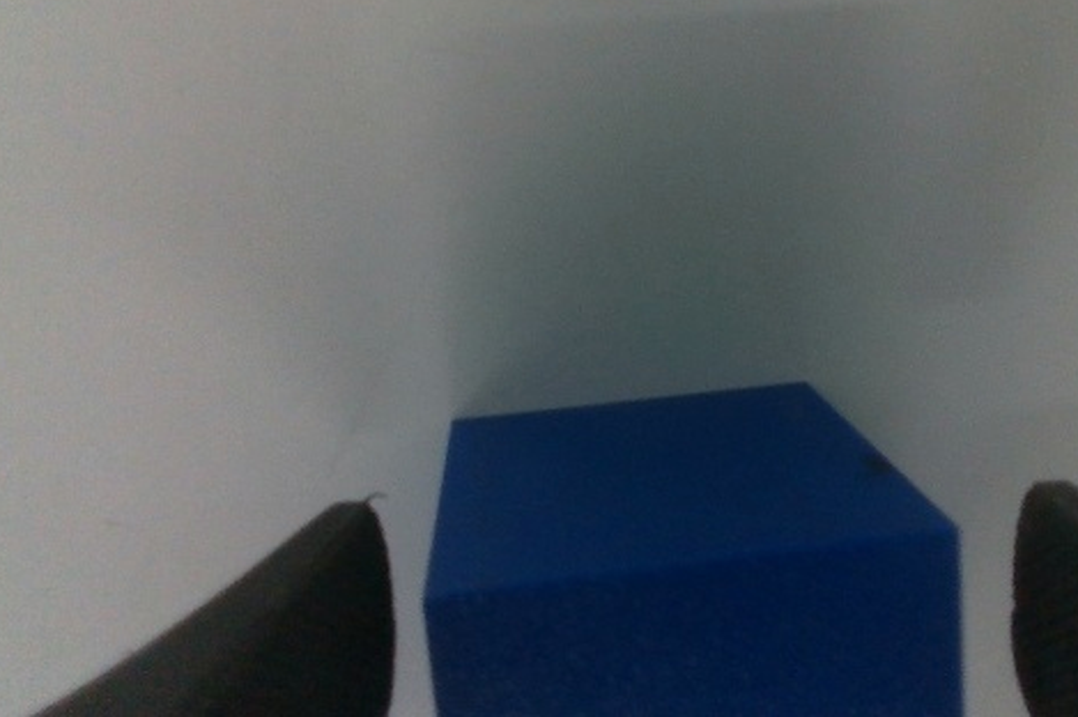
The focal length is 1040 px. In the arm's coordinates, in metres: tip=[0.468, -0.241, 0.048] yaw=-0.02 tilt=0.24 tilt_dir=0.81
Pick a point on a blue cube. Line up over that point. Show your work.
Blue cube: at (697, 559)
Going straight down, the gripper lands at: (712, 558)
Gap right in the image ~ -0.004 m
Gap up in the image ~ 0.007 m
Image right, in the arm's axes = (cos(yaw), sin(yaw)) = (cos(-0.02), sin(-0.02)) = (1.000, -0.020)
Image up, in the arm's axes = (-sin(yaw), cos(yaw)) = (0.020, 1.000)
Move = gap right * image right + gap up * image up = -0.004 * (1.000, -0.020) + 0.007 * (0.020, 1.000) = (-0.004, 0.007) m
Goal = tip + move = (0.468, -0.241) + (-0.004, 0.007) = (0.464, -0.234) m
Length of the move = sqrt((-0.004)**2 + 0.007**2) = 0.008 m
Lined up before the move (within 0.02 m)? 0.008 < 0.02, so yes
